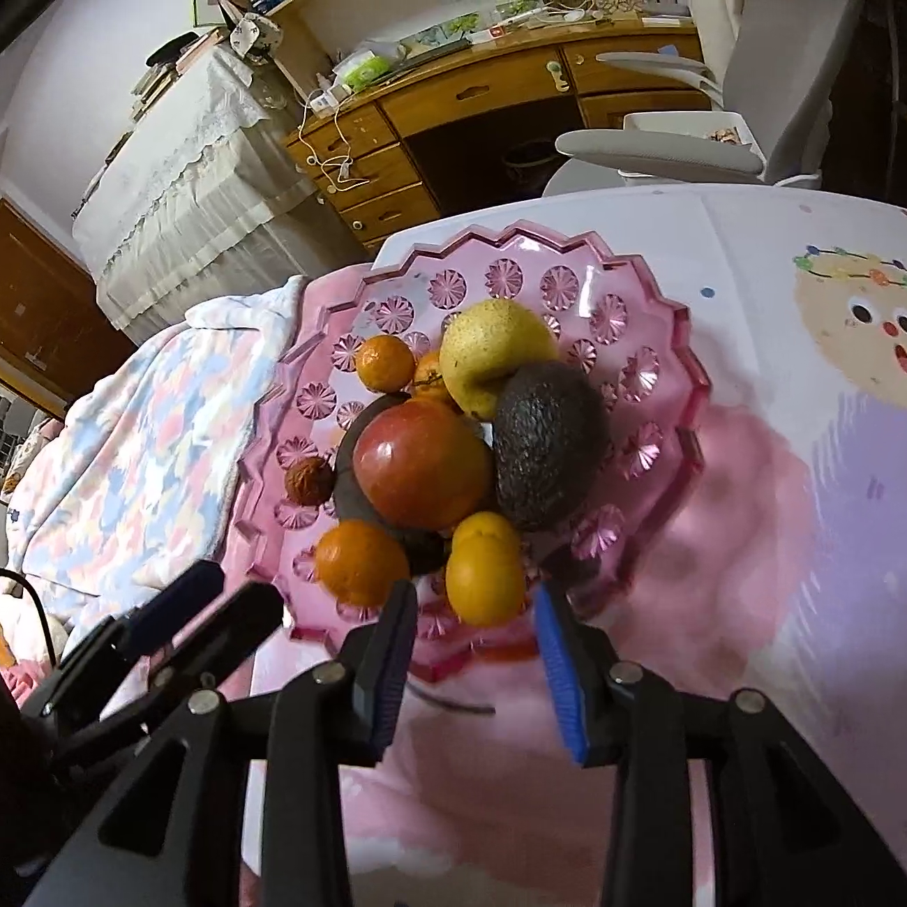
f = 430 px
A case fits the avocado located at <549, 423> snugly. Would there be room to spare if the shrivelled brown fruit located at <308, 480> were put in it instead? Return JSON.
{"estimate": "yes"}

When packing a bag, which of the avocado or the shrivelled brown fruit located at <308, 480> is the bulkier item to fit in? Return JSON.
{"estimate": "the avocado"}

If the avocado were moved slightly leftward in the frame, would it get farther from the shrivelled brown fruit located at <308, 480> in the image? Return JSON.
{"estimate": "no"}

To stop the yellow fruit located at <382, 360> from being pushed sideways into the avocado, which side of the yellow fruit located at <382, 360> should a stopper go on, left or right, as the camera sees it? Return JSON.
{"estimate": "right"}

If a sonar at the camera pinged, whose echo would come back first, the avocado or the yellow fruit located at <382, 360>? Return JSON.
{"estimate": "the avocado"}

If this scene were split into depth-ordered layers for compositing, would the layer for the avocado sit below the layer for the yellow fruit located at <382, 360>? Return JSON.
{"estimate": "no"}

